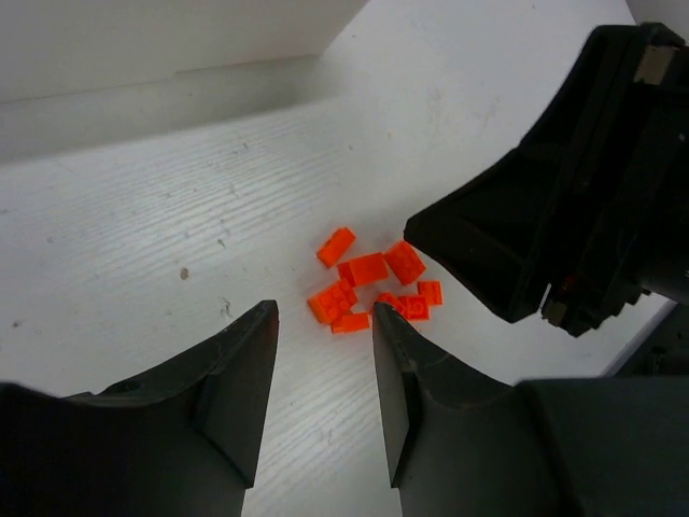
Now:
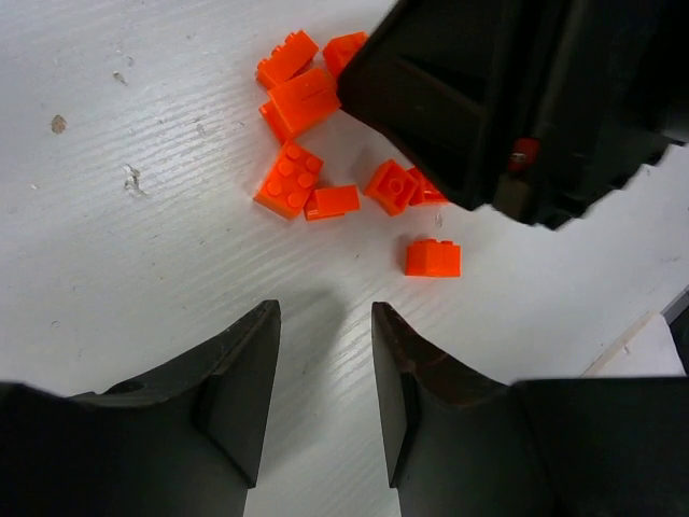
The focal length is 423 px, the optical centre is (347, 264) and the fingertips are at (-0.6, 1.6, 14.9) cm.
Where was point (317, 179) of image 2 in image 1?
[350, 308]
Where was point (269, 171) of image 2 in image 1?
[326, 290]
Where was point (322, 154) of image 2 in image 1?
[358, 297]
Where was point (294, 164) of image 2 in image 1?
[342, 293]
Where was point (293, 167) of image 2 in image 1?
[340, 294]
